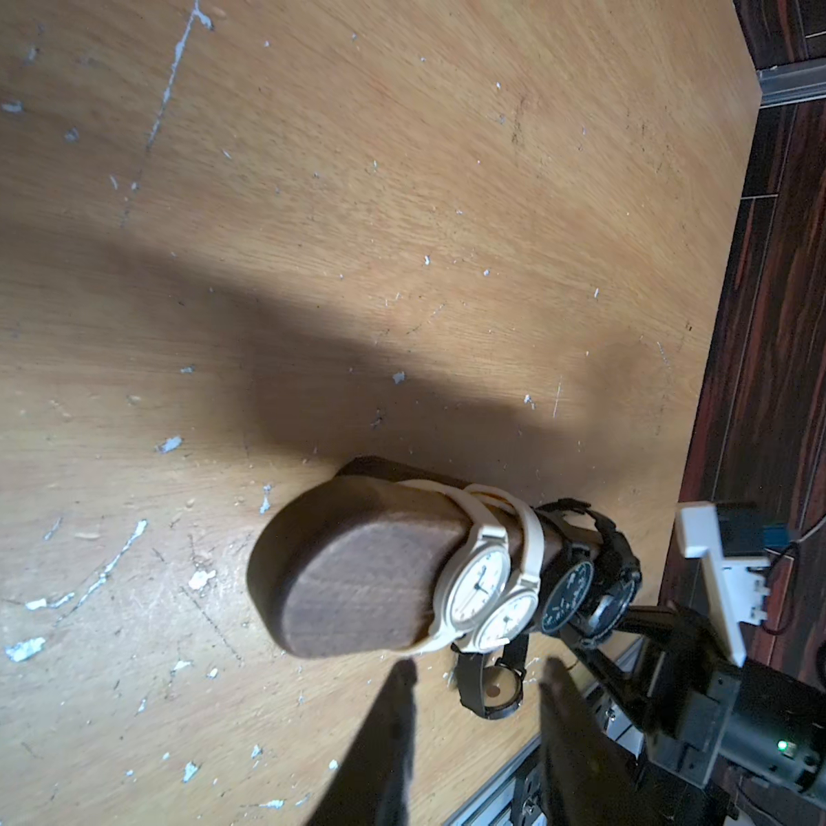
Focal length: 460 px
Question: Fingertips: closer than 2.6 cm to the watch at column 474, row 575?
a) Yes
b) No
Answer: b)

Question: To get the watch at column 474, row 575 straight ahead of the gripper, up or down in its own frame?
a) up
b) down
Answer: b)

